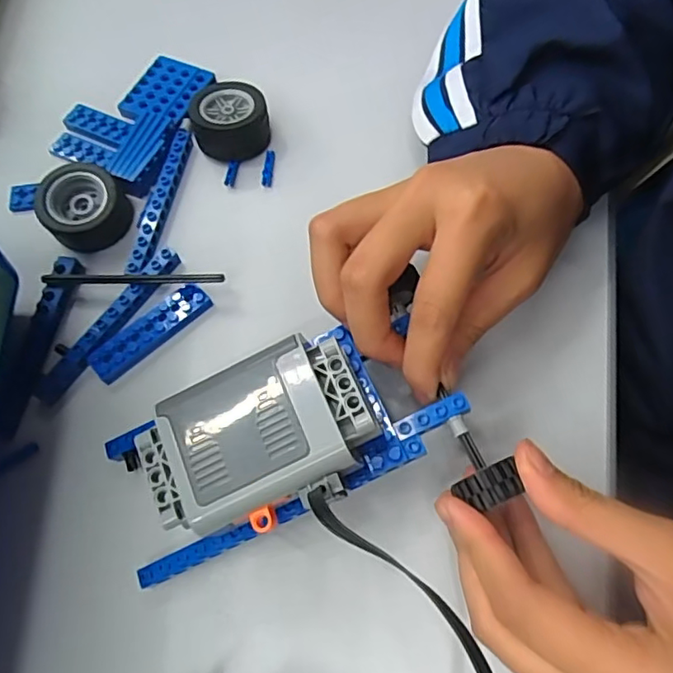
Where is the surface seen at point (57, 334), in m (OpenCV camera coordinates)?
(-0.140, -0.001, 0.290)

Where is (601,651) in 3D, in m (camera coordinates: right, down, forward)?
(0.079, 0.094, 0.170)

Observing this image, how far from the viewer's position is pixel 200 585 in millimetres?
239

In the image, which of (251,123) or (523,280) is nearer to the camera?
(523,280)

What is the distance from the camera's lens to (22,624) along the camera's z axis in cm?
23.7

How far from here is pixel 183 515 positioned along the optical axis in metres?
0.212

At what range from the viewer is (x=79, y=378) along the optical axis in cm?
27.6

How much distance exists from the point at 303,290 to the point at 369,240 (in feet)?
0.301

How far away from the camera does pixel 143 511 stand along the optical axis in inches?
9.95

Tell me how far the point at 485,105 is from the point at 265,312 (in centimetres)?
14.9

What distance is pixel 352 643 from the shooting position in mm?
231

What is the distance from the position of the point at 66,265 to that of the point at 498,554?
0.246 m

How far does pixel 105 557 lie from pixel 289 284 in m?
0.152

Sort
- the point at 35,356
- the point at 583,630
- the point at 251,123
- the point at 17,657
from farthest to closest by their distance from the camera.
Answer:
the point at 251,123
the point at 35,356
the point at 17,657
the point at 583,630

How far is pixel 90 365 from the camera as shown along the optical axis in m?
0.275

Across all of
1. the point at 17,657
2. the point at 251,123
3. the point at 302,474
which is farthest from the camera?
the point at 251,123

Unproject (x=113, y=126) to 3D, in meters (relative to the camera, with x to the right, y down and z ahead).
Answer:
(-0.129, -0.122, 0.332)

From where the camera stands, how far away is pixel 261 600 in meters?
0.237

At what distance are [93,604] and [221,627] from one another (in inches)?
2.22

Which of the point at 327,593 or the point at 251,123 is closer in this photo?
the point at 327,593

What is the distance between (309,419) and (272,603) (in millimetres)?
86

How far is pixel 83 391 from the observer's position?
0.900 ft

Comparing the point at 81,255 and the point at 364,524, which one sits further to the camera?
the point at 81,255
